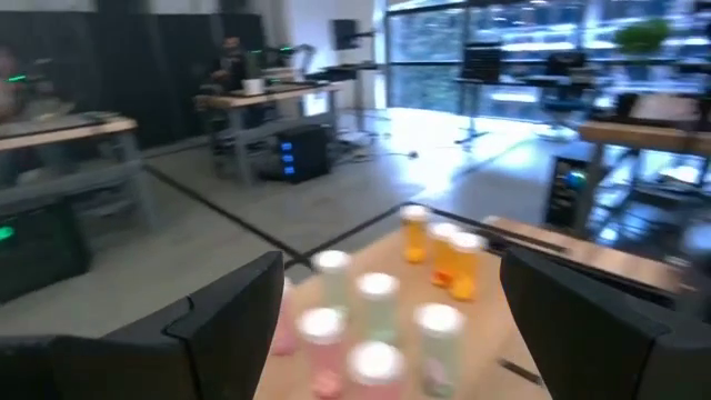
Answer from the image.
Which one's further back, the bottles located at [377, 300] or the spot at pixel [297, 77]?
It would be the spot at pixel [297, 77].
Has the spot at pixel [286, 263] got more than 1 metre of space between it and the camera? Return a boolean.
true
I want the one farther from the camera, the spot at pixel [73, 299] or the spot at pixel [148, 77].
The spot at pixel [148, 77] is the more distant one.
